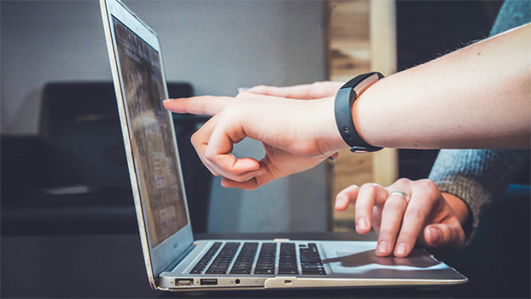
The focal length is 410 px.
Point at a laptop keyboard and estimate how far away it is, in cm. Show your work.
Location: (263, 259)
Opposite edges: (200, 260), (321, 260)
Span in the image = 321 - 200 = 121 px
Physical span: about 9.6 cm
Depth = focal length * physical span / span in the image = 410 * 9.6 / 121 = 32.5 cm
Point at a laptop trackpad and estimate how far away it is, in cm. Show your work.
Location: (387, 260)
Opposite edges: (338, 257), (439, 261)
Span in the image = sqrt((439 - 338)^2 + (261 - 257)^2) = 101 px
Physical span: about 8.3 cm
Depth = focal length * physical span / span in the image = 410 * 8.3 / 101 = 33.7 cm
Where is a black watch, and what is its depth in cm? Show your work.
Location: (347, 108)
Opposite edges: (351, 150), (355, 77)
Span in the image = sqrt((355 - 351)^2 + (150 - 77)^2) = 73 px
Physical span: about 5.3 cm
Depth = focal length * physical span / span in the image = 410 * 5.3 / 73 = 29.8 cm
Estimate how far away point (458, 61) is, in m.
0.26
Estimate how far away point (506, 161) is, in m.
0.49
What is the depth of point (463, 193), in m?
0.44
